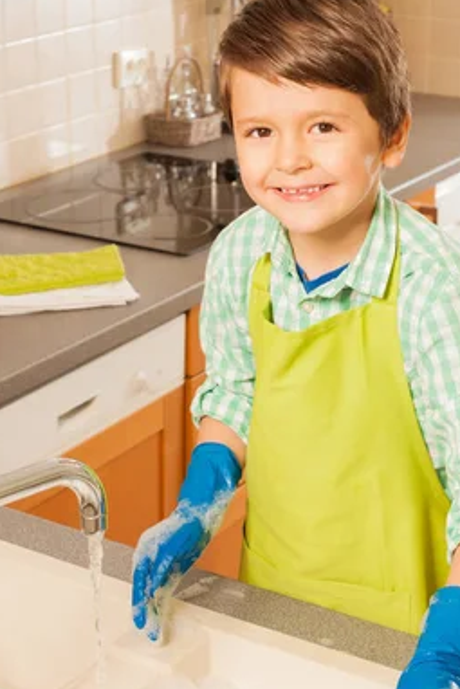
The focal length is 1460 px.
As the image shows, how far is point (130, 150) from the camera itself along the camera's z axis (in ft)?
11.1

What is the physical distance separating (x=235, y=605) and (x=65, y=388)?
2.88ft

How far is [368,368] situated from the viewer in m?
1.54

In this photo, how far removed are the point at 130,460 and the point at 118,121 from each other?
1.13 meters

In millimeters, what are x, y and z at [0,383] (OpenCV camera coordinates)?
(-327, 55, 2094)

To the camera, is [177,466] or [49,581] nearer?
[49,581]

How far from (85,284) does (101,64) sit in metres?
1.00

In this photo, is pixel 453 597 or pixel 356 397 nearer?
pixel 453 597

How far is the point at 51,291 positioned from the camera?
2392 mm

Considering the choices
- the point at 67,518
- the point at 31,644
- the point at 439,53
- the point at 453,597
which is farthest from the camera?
the point at 439,53

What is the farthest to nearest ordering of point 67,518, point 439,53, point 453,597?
point 439,53, point 67,518, point 453,597

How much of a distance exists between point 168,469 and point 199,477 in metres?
1.01

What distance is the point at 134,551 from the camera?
152cm

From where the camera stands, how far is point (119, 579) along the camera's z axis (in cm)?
148

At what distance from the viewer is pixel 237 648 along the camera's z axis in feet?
4.52

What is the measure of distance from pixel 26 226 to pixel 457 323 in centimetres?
154

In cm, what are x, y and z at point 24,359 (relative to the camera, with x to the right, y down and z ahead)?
(-30, 2, 216)

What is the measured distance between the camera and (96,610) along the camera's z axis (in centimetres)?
137

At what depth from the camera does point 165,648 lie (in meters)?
1.39

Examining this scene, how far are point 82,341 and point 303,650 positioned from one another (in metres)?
0.98

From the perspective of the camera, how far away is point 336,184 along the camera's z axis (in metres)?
1.43

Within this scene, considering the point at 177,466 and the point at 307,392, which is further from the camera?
the point at 177,466

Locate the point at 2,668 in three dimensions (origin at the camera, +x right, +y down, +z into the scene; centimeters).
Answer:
(-24, 34, 157)
